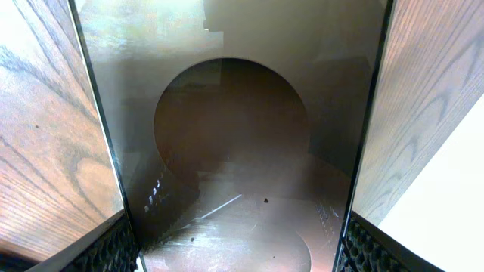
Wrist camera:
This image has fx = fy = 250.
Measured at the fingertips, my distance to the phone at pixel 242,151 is 34 millimeters.
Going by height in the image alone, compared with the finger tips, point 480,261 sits lower.
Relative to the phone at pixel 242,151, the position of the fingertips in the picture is lower.
